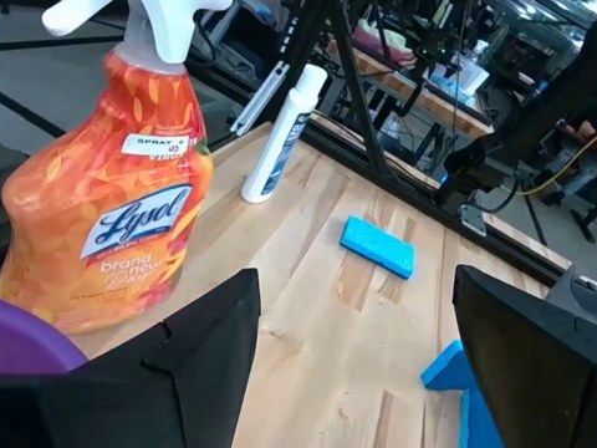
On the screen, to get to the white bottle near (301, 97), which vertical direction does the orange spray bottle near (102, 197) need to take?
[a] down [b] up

[b]

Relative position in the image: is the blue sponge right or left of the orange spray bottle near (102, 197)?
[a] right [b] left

[a]

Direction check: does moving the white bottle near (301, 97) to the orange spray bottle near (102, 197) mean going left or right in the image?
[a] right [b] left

[b]

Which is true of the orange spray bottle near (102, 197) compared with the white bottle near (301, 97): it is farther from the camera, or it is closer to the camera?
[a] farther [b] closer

[b]

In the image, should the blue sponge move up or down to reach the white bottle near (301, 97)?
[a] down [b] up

[b]

